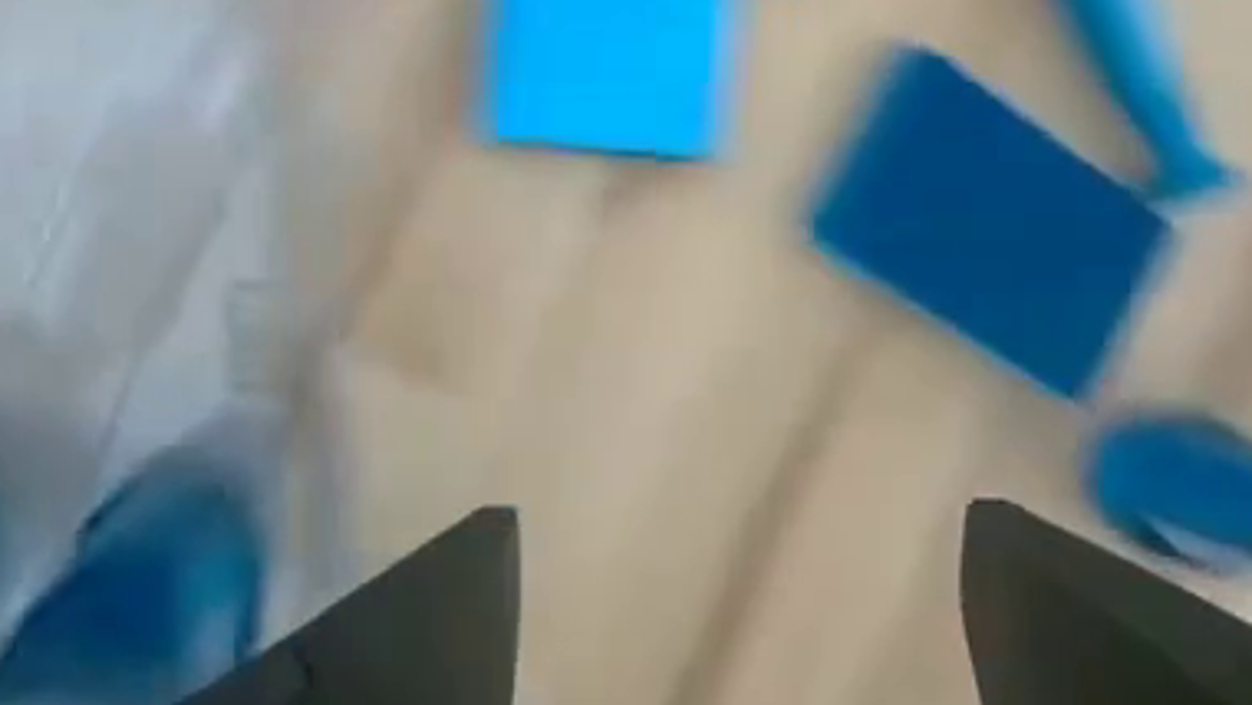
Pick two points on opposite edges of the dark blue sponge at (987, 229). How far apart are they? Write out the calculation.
True size ≈ 6.4 cm
Opposite edges: (935, 315), (1046, 135)
Size in the image = √((1046 - 935)² + (315 - 135)²) = 211 px
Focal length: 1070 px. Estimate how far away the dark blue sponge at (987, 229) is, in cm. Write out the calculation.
Distance from the camera = focal length × true size / size in the image = 1070 × 6.4 / 211 = 32.5 cm
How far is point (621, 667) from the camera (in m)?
0.318
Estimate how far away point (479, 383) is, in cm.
29.8
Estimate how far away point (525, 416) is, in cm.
30.2
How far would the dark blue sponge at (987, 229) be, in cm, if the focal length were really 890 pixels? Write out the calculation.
Distance from the camera = focal length × true size / size in the image = 890 × 6.4 / 211 = 27.0 cm
